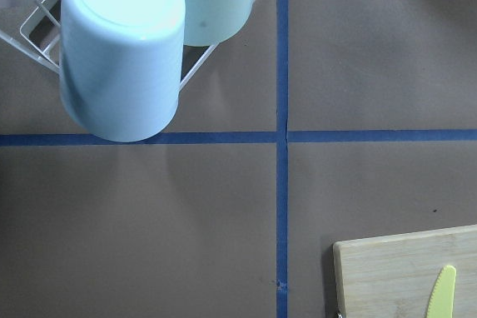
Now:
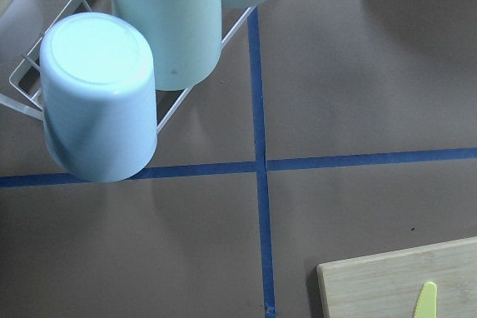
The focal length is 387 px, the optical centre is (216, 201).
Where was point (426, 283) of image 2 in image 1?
[446, 266]
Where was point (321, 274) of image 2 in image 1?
[338, 252]
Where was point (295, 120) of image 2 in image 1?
[320, 89]
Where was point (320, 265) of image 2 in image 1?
[337, 243]
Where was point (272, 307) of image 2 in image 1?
[284, 284]
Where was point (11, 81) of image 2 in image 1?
[22, 32]
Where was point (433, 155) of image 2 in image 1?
[462, 134]
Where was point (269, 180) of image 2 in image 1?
[289, 152]
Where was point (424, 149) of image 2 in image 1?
[454, 127]
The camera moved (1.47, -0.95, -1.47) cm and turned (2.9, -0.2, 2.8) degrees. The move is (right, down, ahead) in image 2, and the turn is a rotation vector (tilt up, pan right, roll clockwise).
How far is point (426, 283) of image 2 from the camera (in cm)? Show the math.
Match in image 1: (446, 266)
Lens distortion: small
Without the rotation = (446, 266) rotated by (-2.9, 0.2, -2.8) degrees = (453, 275)
Disparity in x = 453 − 426 = 27 px
Pixels from centre = 453 − 216 = 237 px
Depth = (focal length × move right − pixels from centre × move ahead) ÷ disparity = (387 × 1.47 − 237 × (-1.47)) ÷ 27 = (568.89 − (-348.39)) ÷ 27 = 917.28 ÷ 27 = 34.0 cm
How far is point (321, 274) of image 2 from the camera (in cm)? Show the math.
Match in image 1: (338, 252)
Lens distortion: small
Without the rotation = (338, 252) rotated by (-2.9, 0.2, -2.8) degrees = (343, 266)
Disparity in x = 343 − 321 = 22 px
Pixels from centre = 343 − 216 = 127 px
Depth = (focal length × move right − pixels from centre × move ahead) ÷ disparity = (387 × 1.47 − 127 × (-1.47)) ÷ 22 = (568.89 − (-186.69)) ÷ 22 = 755.58 ÷ 22 = 34.3 cm
